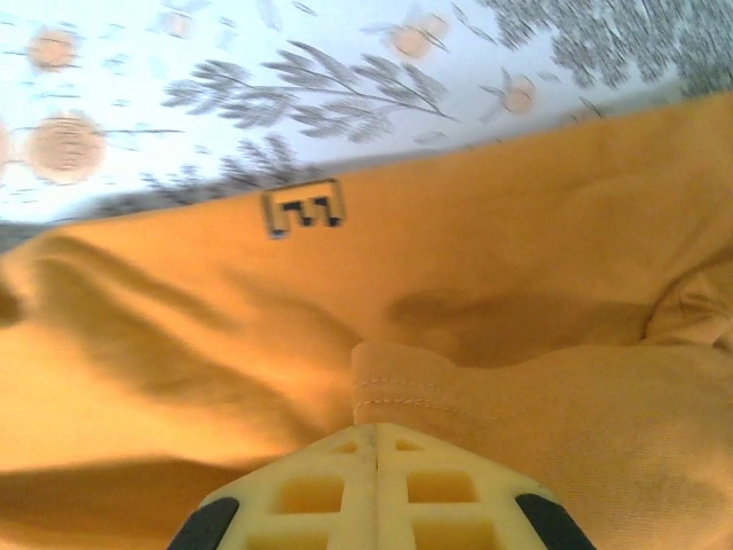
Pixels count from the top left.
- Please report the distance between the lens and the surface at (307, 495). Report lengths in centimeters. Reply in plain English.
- Measured from the camera, the surface at (307, 495) is 7.2 cm away.
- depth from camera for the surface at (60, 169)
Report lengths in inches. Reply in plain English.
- Seen from the camera, the surface at (60, 169) lies at a depth of 6.7 in.
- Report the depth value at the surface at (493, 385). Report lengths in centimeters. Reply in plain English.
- In camera coordinates, the surface at (493, 385) has a depth of 12.9 cm.
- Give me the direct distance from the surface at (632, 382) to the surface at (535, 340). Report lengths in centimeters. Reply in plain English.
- Measured in 3D, the distance from the surface at (632, 382) to the surface at (535, 340) is 3.4 cm.
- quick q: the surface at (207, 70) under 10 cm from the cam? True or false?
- False.
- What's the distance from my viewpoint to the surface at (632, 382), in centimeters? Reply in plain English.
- The depth of the surface at (632, 382) is 13.6 cm.
